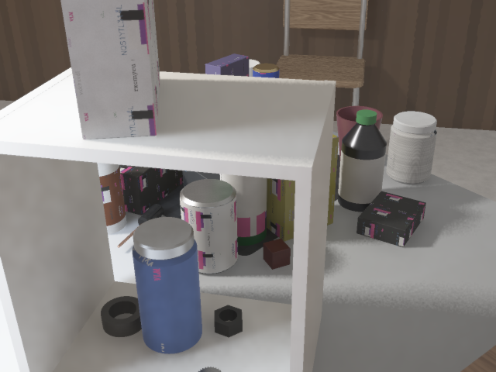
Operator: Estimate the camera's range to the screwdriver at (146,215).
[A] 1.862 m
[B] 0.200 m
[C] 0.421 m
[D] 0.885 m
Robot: D
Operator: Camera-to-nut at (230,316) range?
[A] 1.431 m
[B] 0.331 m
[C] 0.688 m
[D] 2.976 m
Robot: C
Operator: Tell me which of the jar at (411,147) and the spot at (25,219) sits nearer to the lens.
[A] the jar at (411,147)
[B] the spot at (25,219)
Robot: B
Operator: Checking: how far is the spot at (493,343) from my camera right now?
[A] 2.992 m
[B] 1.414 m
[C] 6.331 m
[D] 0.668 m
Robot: D
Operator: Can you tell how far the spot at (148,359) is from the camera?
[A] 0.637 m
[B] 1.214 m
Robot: A
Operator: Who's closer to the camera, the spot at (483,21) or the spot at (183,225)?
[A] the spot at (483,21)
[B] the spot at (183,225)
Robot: B
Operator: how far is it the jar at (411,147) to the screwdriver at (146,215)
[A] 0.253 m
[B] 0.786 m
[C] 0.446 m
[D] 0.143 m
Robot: C
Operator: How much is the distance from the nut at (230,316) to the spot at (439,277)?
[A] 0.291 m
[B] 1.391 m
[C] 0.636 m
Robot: A
